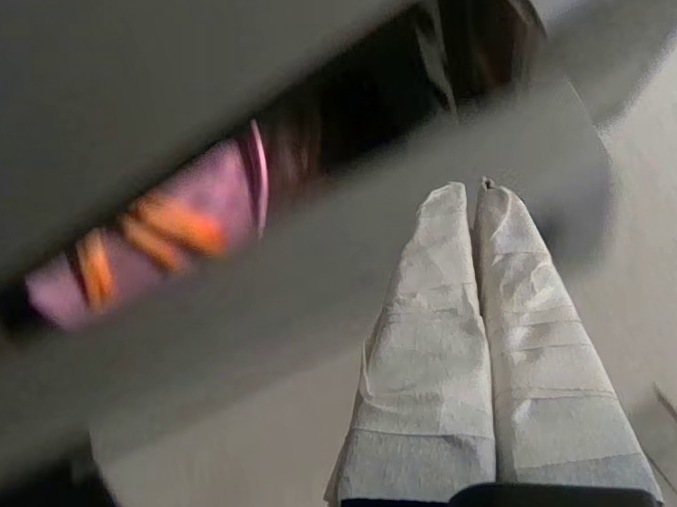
The camera depth at the point at x=33, y=34 is 168 mm.
The camera depth at the point at x=210, y=495 is 471 mm.
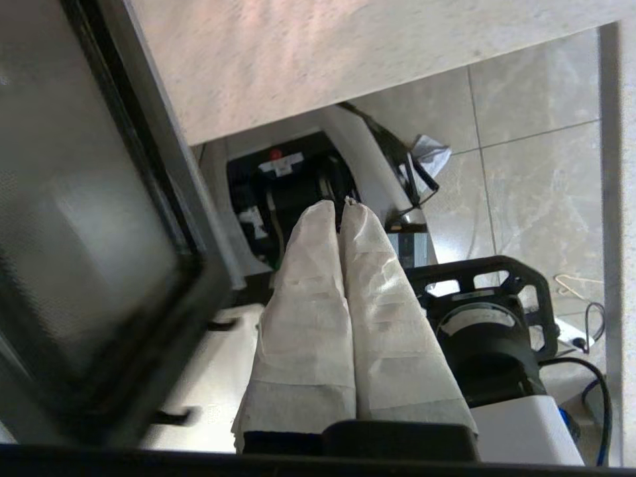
The camera depth at the point at x=360, y=131 is 963 mm.
The camera depth at the point at x=519, y=191 is 1183 mm.
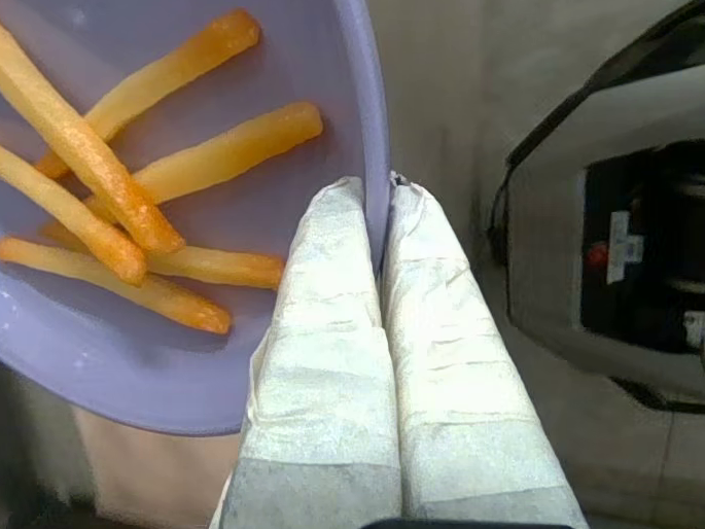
The camera depth at the point at x=561, y=425 is 1328 mm.
The camera depth at the point at x=517, y=10 is 960 mm.
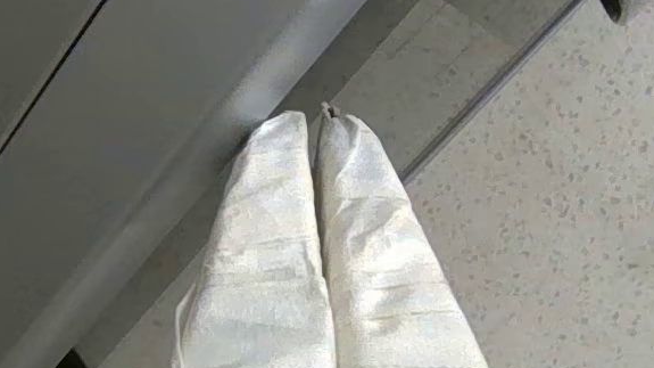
The camera depth at the point at x=646, y=66 is 324 mm.
The camera depth at the point at x=559, y=280 is 346 mm.
